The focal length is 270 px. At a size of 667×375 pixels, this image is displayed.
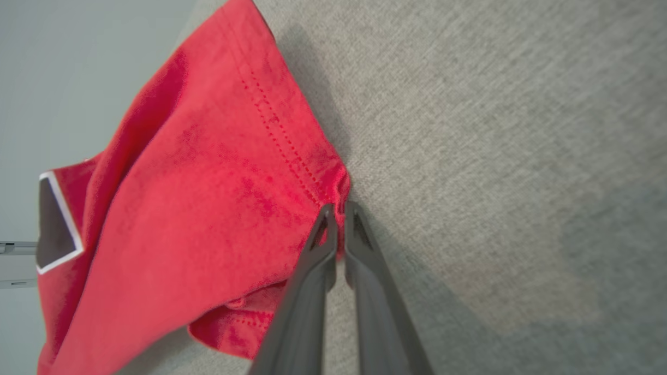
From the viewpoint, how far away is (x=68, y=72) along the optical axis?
0.460 m

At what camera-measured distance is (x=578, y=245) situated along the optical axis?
0.064 metres

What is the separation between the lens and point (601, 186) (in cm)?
6.2

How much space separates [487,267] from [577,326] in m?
0.023

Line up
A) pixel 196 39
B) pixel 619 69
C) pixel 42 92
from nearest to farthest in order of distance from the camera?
pixel 619 69 < pixel 196 39 < pixel 42 92

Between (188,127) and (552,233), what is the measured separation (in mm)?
152

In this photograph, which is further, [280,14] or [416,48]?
[280,14]

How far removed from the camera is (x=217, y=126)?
0.417 ft

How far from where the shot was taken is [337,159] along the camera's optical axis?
10.4 centimetres

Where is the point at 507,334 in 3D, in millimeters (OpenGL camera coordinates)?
(47, -40, -71)

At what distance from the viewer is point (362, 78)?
0.342ft

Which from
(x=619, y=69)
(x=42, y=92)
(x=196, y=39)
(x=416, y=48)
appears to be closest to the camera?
(x=619, y=69)

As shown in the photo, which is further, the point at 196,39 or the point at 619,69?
the point at 196,39

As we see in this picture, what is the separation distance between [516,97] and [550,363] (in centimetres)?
7.0

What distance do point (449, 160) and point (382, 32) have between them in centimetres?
5.6

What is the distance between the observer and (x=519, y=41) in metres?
0.074

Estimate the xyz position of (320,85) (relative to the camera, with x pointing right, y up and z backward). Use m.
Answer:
(-0.005, 0.044, -0.117)

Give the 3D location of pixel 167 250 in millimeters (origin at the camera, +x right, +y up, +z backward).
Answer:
(-91, -35, -144)

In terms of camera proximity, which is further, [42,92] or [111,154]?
[42,92]

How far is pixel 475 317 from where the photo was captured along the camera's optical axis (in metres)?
0.075

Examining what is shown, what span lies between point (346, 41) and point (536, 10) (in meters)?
0.065

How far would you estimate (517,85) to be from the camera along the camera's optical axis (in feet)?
0.241

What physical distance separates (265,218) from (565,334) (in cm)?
10.3
